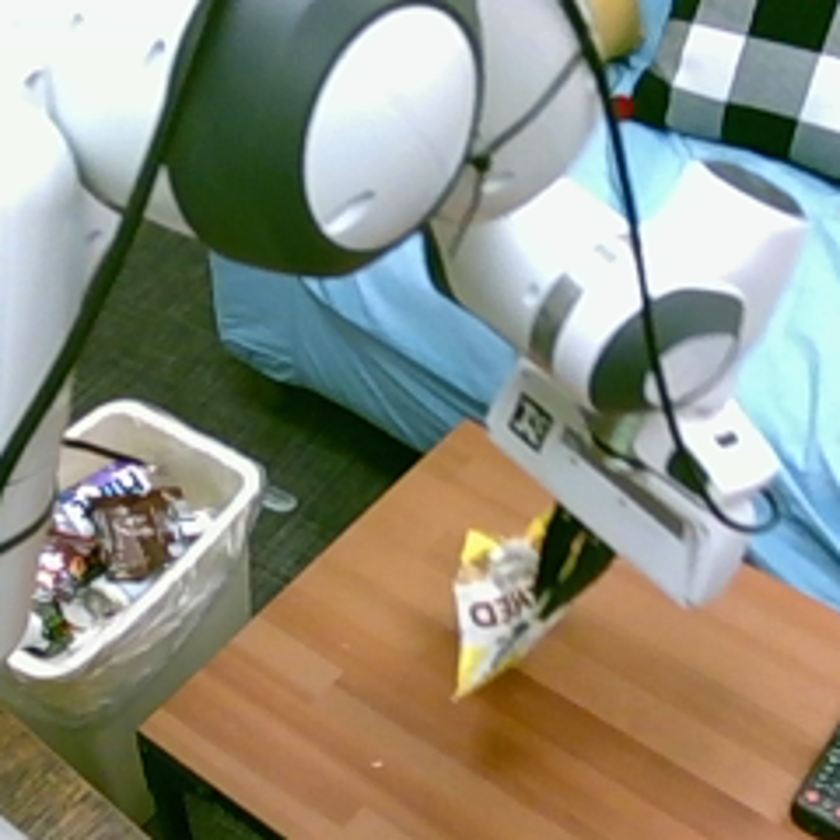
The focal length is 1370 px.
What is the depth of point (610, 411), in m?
0.753
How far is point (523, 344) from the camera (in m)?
0.769
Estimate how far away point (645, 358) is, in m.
0.720
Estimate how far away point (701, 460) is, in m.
0.816
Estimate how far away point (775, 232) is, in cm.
75.4
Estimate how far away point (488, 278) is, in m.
0.767
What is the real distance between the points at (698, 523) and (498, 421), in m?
0.174
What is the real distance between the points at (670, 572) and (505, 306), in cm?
22.0
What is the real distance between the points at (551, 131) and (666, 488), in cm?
36.4
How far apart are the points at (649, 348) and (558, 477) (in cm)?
21.6
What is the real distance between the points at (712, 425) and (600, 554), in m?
0.129
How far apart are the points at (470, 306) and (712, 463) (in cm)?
17.4
